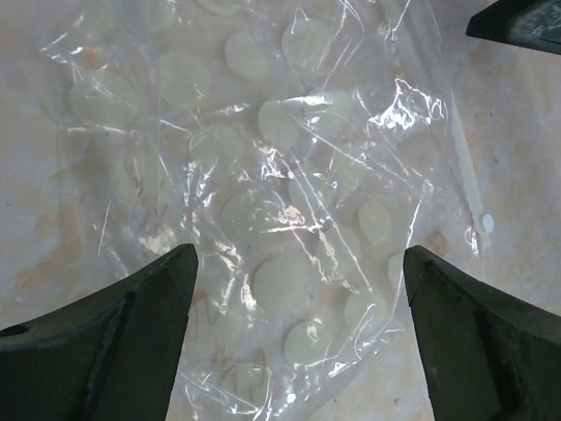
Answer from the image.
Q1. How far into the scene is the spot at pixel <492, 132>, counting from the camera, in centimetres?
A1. Somewhere near 33.4 centimetres.

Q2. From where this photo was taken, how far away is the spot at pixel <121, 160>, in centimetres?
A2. It's about 20.1 centimetres away.

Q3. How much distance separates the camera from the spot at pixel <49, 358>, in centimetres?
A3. Approximately 6.6 centimetres.

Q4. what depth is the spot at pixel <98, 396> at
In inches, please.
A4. Approximately 3.2 inches.

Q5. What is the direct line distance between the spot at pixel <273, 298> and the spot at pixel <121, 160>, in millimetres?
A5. Just about 110 millimetres.

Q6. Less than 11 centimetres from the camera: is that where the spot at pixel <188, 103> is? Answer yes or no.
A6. no

